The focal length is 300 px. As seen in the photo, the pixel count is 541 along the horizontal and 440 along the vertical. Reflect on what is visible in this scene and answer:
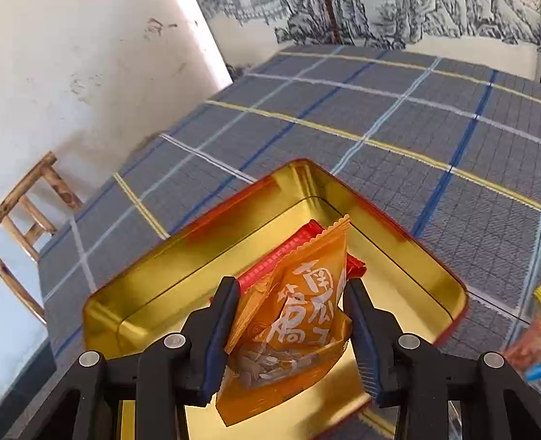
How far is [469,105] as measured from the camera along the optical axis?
0.29 m

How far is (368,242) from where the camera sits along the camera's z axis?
0.726ft

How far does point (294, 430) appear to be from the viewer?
153 mm

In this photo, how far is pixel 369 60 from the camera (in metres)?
0.44

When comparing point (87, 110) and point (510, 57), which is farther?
point (87, 110)

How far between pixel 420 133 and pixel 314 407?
28.4 centimetres

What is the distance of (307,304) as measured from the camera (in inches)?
3.82

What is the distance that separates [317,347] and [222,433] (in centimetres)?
13.3

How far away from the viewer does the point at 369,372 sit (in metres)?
0.07

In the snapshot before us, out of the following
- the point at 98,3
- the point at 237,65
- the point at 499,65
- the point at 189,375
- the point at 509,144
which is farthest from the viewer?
the point at 237,65

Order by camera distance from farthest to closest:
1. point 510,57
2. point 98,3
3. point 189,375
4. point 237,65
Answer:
point 237,65, point 98,3, point 510,57, point 189,375

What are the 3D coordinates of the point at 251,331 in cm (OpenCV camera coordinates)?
(-0.7, 3.7, 9.4)

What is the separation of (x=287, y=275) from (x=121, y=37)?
1.02 metres

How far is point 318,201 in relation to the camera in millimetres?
259

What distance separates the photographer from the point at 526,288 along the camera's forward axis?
14.9 cm

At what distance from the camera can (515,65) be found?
0.37m

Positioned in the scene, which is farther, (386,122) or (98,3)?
(98,3)

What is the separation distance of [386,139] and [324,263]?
0.788 ft

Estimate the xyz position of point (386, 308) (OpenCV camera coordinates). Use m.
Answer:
(0.079, 0.062, 0.187)

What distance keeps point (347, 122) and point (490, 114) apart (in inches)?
7.34

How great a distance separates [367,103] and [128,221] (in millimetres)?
349

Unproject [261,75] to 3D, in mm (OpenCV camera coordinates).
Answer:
(-21, -280, 527)

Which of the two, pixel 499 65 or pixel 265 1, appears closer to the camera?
pixel 499 65
